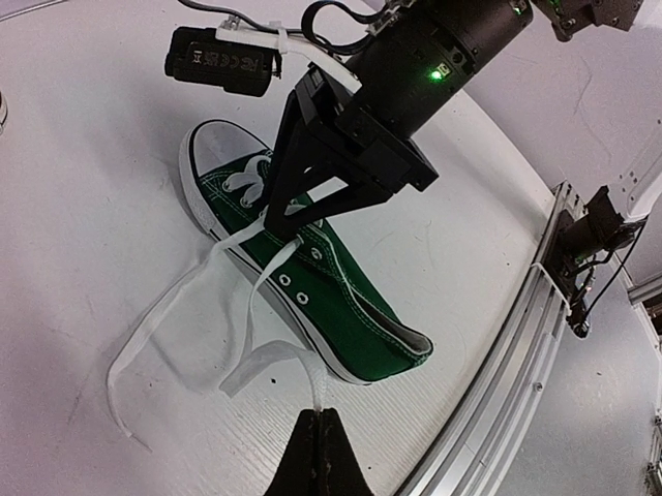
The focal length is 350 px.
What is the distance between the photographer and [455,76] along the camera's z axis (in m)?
0.155

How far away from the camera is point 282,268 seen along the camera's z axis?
0.243 m

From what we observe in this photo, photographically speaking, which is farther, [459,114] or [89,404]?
[459,114]

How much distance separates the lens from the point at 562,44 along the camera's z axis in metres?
0.470

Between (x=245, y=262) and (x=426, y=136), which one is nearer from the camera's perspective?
(x=245, y=262)

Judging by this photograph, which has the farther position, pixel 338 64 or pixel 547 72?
pixel 547 72

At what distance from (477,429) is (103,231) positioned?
14.47 inches

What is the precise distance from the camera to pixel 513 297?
0.398 m

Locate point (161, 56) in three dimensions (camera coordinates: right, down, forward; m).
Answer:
(-0.188, -0.218, 0.346)

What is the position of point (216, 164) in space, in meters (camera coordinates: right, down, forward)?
(-0.080, -0.059, 0.257)

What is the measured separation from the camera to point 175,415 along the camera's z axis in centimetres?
20.4

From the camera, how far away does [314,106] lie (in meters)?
0.173

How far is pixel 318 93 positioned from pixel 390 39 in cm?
4.9

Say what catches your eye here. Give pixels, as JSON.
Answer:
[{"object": "held strand", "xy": [316, 382]}]

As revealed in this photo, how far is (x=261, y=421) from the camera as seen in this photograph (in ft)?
0.739

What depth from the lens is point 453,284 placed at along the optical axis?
360 mm

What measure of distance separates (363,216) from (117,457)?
299 millimetres

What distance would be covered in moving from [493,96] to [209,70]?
2.123ft
